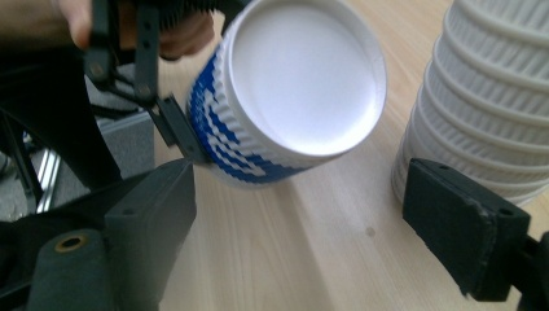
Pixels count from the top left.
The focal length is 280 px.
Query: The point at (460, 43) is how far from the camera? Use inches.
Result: ~4.4 in
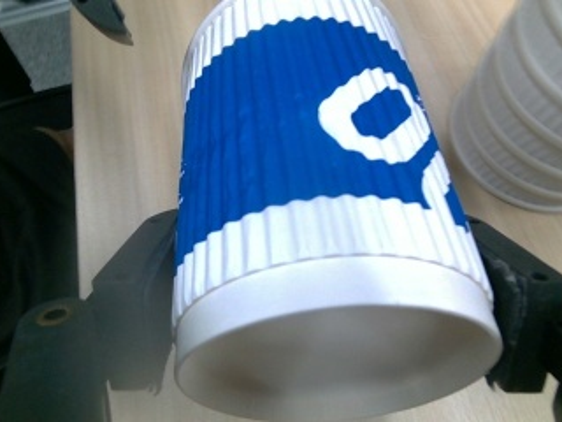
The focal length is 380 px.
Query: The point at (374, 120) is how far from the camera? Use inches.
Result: ~2.5 in
